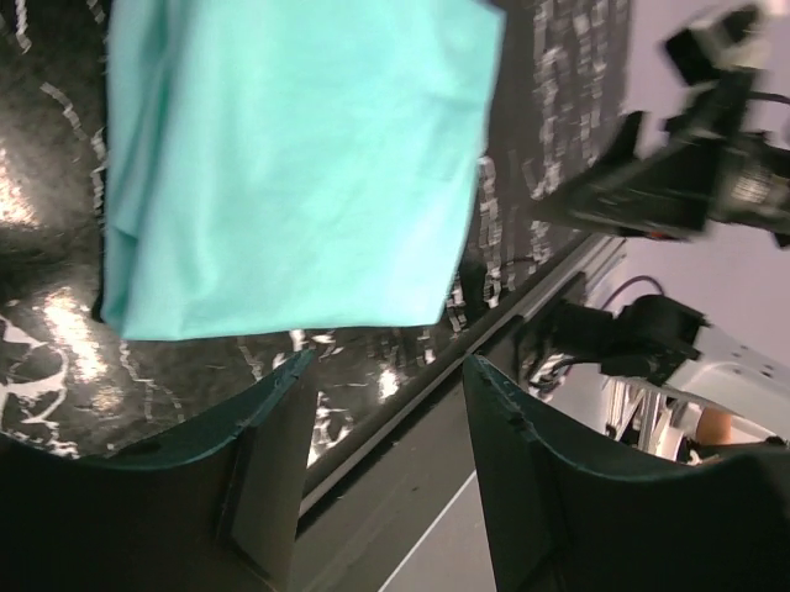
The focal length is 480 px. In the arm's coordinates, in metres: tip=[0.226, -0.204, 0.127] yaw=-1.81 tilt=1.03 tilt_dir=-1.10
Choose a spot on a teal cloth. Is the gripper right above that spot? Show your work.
Teal cloth: at (298, 141)
Going straight down, the gripper lands at: (211, 304)
Gap right in the picture ≈ 0.048 m
Gap up in the picture ≈ 0.070 m
Picture right, in the arm's axes = (cos(yaw), sin(yaw)) = (cos(-1.81), sin(-1.81)) = (-0.237, -0.972)
Picture up, in the arm's axes = (-sin(yaw), cos(yaw)) = (0.972, -0.237)
Move = gap right · picture right + gap up · picture up = 0.048 · (-0.237, -0.972) + 0.070 · (0.972, -0.237) = (0.057, -0.063) m
New position = tip + move = (0.226, -0.204) + (0.057, -0.063) = (0.283, -0.267) m
Length of the move = √(0.057² + (-0.063)²) = 0.085 m
Lined up (within 0.02 m)? 0.085 ≥ 0.02, so no
